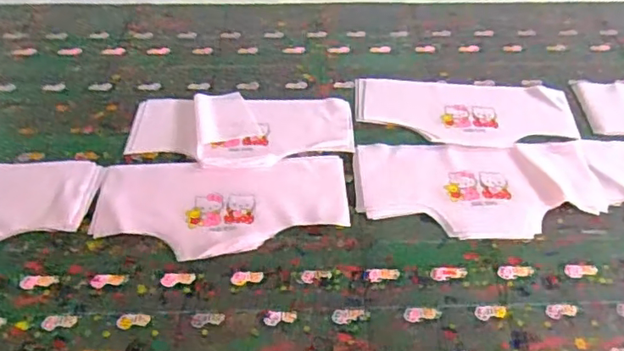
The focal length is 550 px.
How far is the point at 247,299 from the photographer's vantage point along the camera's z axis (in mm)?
602

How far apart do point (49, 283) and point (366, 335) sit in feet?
1.179

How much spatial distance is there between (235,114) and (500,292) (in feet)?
1.470

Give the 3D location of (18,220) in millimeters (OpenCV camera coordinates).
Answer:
(-362, 56, 677)

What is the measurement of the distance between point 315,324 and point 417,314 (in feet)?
0.359

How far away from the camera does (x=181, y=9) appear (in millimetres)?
1089

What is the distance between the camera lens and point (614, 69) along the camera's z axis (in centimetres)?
92.8

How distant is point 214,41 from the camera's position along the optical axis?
1.008 metres

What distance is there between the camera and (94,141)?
31.20 inches

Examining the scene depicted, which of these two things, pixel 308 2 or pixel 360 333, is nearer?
pixel 360 333

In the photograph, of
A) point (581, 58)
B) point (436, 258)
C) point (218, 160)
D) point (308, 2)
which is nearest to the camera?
point (436, 258)

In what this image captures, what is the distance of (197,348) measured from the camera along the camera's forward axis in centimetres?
56.0

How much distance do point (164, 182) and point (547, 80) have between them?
2.087ft

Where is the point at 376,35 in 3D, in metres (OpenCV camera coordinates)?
(0.118, -0.259, 1.014)

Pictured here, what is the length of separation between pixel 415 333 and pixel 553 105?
46.6 cm

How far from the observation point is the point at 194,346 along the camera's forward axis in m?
0.561

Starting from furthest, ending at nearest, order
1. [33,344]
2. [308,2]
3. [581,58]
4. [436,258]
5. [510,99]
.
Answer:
[308,2], [581,58], [510,99], [436,258], [33,344]

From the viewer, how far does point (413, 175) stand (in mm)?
726

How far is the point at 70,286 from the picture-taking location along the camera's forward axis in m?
0.613

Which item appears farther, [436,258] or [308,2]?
[308,2]

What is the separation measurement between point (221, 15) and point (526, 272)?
74.0cm

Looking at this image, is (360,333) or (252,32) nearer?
(360,333)

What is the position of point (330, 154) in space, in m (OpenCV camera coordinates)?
(0.026, -0.029, 0.769)
